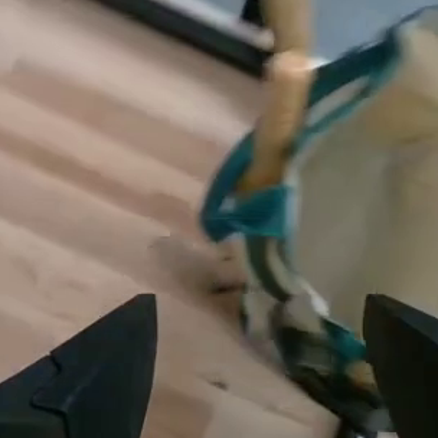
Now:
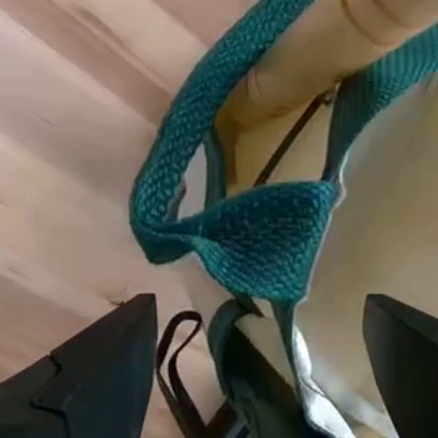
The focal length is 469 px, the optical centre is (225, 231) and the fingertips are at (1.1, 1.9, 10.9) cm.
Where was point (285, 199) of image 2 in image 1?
[269, 200]
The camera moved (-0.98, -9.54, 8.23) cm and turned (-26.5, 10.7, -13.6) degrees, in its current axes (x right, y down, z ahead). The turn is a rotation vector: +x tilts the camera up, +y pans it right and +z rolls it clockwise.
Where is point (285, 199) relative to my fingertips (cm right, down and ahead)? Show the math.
Same point in image 1: (269, 200)
Lens distortion: small
With the camera's turn undone = (269, 200) rotated by (26.5, -10.7, 13.6) degrees = (216, -38)
Parallax in y = -38 - 199 = -237 px
Pixels from centre = -38 - 231 = -269 px
Depth = (focal length * move down - pixels from centre * move ahead) / parallax = (469 * (-9.54) - (-269) * 8.23) / (-237) = (-4474.26 - (-2213.87)) / (-237) = -2260.39 / (-237) = 9.5 cm
Right of the camera = (x - centre x) * depth / focal length = (285 - 225) * 9.5 / 469 = 1.2 cm
Down from the camera = (y - centre y) * depth / focal length = (199 - 231) * 9.5 / 469 = -0.6 cm
Offset = (right, down, depth) - fingertips = (1.2, -0.6, 9.5) - (1.1, 1.9, 10.9) = (0.1, -2.5, -1.4) cm
Between the fingers? no
